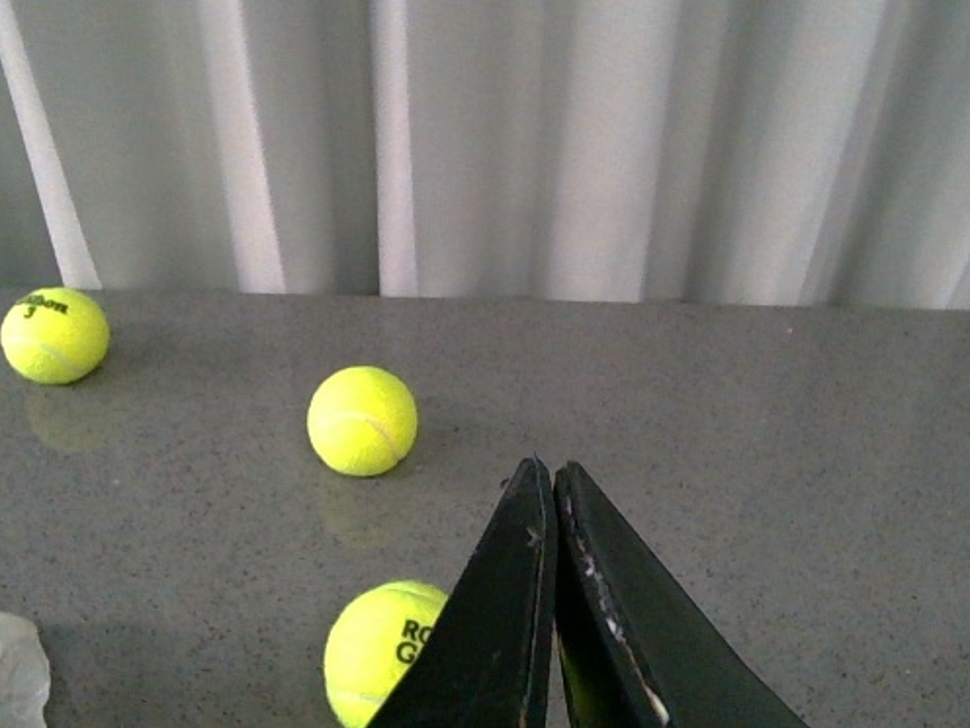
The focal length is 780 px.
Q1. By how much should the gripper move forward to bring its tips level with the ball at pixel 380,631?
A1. 13.4 centimeters.

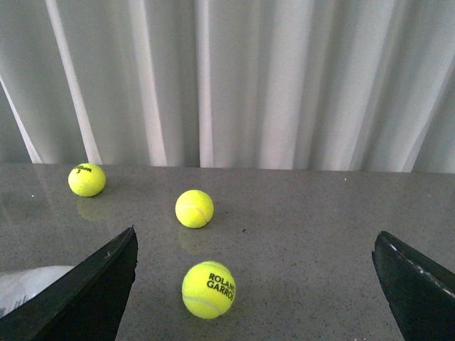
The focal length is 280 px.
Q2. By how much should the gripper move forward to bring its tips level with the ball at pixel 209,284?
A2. 14.6 centimeters.

